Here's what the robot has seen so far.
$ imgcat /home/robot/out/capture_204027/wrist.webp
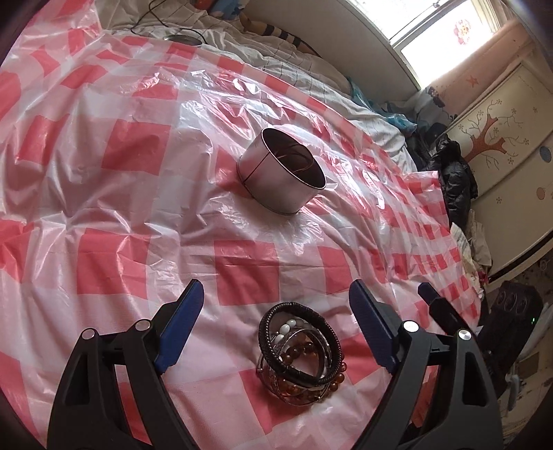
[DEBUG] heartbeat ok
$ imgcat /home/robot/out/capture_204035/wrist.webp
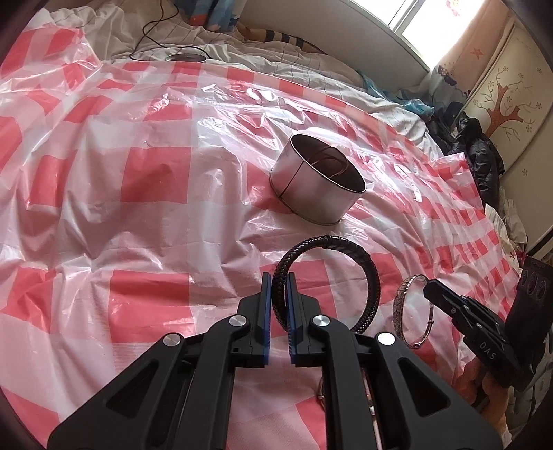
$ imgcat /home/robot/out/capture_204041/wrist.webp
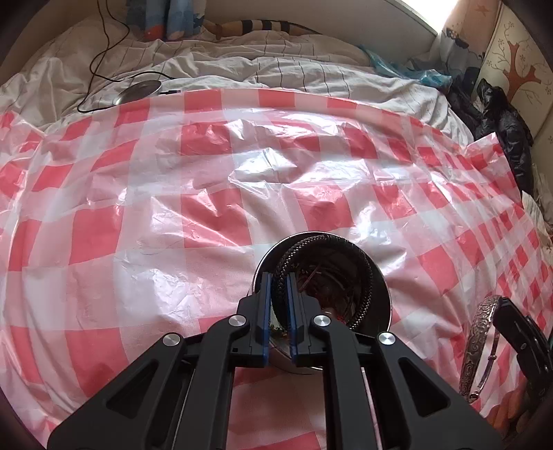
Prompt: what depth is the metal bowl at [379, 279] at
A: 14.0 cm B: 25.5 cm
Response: A

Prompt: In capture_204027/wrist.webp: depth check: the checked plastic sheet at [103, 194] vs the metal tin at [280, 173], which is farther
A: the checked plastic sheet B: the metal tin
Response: B

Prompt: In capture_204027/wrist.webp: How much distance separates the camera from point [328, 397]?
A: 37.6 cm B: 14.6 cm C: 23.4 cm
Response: B

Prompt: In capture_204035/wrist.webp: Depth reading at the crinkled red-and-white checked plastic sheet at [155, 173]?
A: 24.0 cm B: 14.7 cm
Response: B

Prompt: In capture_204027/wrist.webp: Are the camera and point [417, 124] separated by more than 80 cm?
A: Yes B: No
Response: A

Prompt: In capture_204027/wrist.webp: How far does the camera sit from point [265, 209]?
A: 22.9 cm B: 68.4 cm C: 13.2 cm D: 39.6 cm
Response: A

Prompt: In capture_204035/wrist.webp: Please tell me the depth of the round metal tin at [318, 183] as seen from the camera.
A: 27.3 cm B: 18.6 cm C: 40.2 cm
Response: B

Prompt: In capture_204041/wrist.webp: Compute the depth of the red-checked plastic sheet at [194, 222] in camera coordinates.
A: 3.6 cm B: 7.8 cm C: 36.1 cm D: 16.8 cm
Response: D

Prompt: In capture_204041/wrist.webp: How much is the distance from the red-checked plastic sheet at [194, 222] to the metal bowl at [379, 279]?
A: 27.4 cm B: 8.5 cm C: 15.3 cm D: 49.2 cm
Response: C

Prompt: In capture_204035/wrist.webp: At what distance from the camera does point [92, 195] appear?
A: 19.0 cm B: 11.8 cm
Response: B

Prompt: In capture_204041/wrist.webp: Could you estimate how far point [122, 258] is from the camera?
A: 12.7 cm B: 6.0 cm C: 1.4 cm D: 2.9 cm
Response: A

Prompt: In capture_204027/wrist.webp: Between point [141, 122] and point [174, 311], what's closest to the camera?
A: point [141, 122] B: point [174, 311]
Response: B

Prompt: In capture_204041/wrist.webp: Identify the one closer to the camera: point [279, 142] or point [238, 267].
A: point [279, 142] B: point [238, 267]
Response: B

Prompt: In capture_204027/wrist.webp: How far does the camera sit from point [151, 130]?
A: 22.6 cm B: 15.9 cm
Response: B

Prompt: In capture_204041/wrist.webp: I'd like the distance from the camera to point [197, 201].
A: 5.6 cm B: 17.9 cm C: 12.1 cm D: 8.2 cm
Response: B

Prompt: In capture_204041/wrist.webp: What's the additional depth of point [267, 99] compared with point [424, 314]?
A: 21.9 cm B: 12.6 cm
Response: B

